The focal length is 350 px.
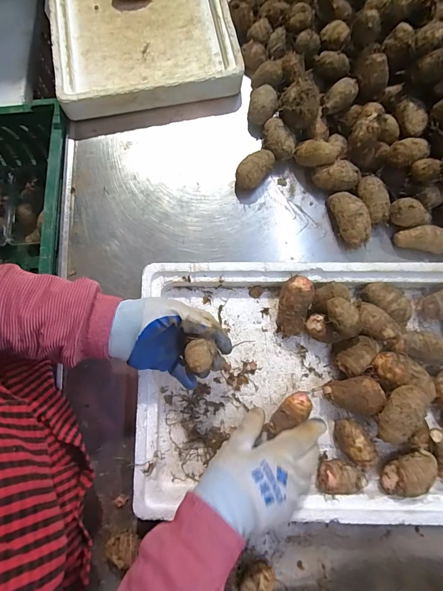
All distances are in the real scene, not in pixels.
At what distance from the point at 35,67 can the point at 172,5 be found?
22.85 inches

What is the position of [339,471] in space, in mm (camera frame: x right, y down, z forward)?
(131, 198, 429)

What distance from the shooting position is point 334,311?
1.402 ft

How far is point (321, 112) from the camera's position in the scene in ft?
1.69

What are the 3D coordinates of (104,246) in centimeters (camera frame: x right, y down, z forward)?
(-18.0, -7.5, 51.1)

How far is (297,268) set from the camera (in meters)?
0.47

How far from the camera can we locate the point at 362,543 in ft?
1.55

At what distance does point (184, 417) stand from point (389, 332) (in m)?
0.27

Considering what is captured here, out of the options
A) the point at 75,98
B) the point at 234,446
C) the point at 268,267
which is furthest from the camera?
the point at 75,98

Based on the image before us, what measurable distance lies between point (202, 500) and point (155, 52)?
660 mm

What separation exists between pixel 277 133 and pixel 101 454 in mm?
516

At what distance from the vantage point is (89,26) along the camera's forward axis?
22.51 inches

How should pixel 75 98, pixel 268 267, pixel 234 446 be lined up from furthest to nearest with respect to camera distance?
1. pixel 75 98
2. pixel 268 267
3. pixel 234 446

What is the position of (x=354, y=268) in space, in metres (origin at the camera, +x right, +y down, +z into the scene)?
(0.172, -0.037, 0.472)

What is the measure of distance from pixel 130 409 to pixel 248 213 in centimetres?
32.8

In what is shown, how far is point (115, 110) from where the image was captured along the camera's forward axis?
542 millimetres

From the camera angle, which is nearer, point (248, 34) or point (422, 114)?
point (422, 114)

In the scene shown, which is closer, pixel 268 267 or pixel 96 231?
pixel 268 267

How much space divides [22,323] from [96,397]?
0.19 m

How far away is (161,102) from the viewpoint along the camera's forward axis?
1.804 feet

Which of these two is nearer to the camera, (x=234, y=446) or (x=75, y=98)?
(x=234, y=446)

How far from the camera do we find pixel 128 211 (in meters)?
0.53

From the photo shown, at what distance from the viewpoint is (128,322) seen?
0.36m
